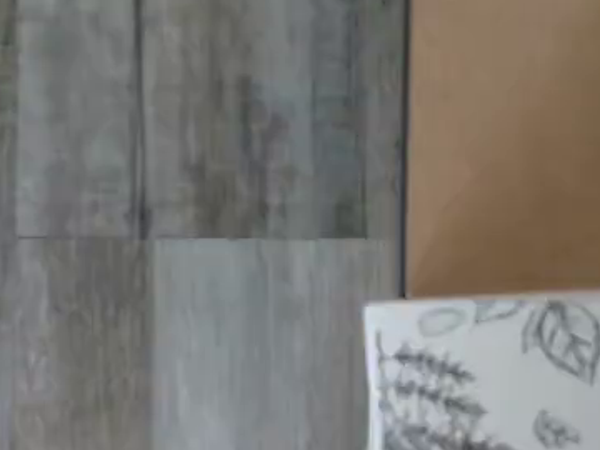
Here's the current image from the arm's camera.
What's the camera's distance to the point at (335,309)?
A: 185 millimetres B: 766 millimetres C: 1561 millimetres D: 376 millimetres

D

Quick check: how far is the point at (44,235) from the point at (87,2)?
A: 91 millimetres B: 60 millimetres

A

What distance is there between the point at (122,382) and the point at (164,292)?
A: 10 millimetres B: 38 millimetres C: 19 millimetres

B

